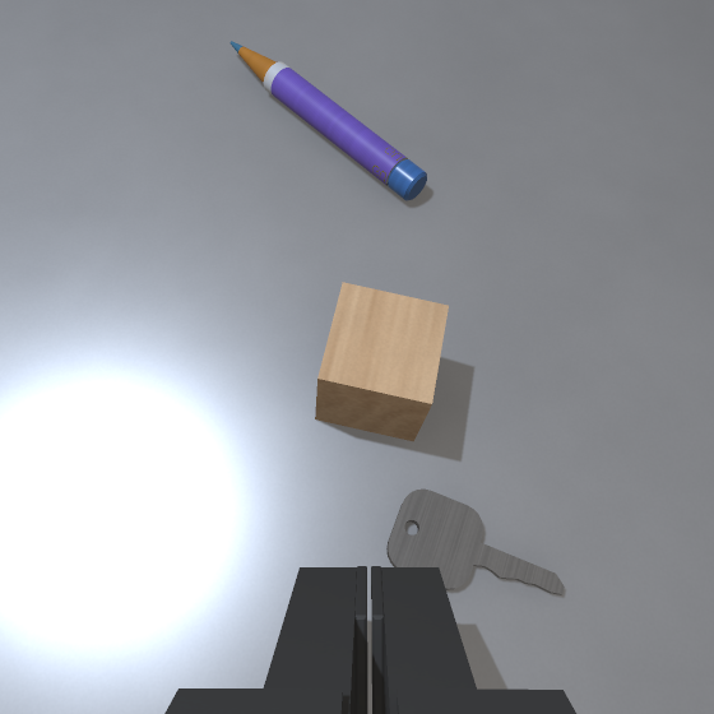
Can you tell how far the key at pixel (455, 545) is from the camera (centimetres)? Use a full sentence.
The camera sees the key at pixel (455, 545) at a depth of 17.6 centimetres.
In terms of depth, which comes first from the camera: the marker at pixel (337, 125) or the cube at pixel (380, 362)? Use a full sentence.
Of the marker at pixel (337, 125) and the cube at pixel (380, 362), the camera is closer to the cube.
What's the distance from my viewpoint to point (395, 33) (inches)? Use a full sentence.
The depth of point (395, 33) is 10.5 inches.
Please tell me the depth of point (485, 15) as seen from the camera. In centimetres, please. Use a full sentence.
The depth of point (485, 15) is 27.5 centimetres.
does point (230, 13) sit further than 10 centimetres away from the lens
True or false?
true
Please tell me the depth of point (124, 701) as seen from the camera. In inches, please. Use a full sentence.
From the lens, point (124, 701) is about 6.2 inches away.
